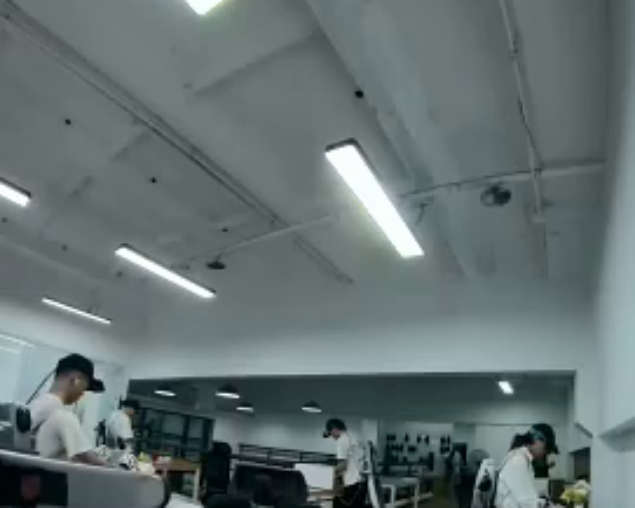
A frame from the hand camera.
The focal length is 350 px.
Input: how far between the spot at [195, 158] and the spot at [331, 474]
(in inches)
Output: 134.2 in
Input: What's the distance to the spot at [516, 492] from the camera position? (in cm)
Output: 172.2 cm
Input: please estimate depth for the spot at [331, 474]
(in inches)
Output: 136.8 in
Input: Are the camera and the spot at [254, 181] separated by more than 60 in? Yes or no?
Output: Yes
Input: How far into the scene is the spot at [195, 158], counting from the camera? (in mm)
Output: 3278 mm
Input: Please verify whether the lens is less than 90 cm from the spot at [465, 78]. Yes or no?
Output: No
